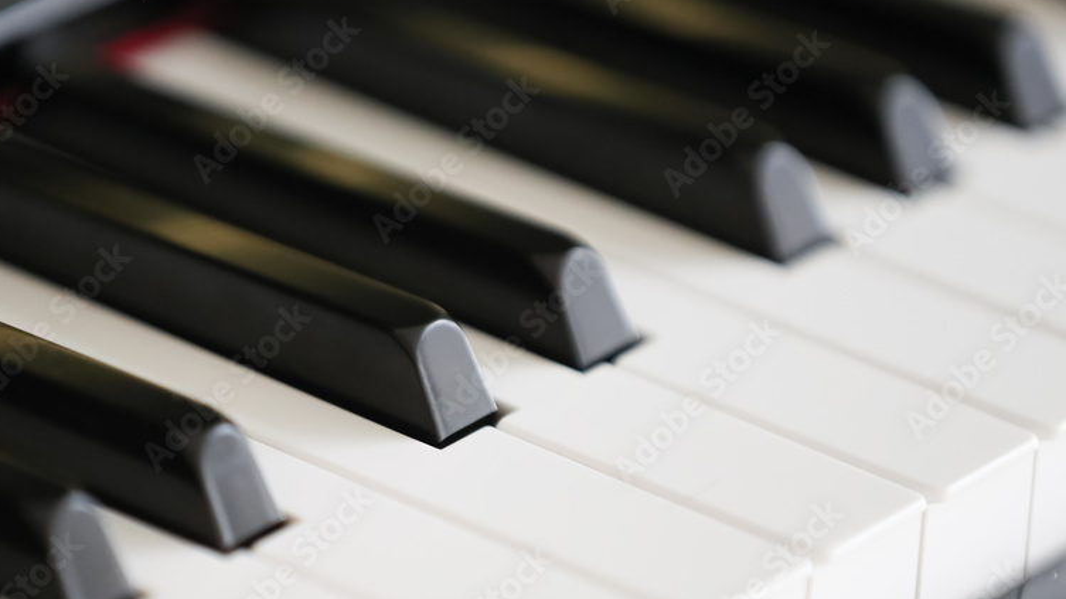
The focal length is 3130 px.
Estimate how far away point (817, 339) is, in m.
0.382
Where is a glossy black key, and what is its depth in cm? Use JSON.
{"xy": [348, 214], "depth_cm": 39.4}
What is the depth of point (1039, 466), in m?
0.365
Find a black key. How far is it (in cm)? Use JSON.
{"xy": [203, 282], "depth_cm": 38.0}
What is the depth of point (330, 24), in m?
0.442
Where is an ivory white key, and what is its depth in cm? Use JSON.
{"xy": [423, 476], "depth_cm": 35.5}
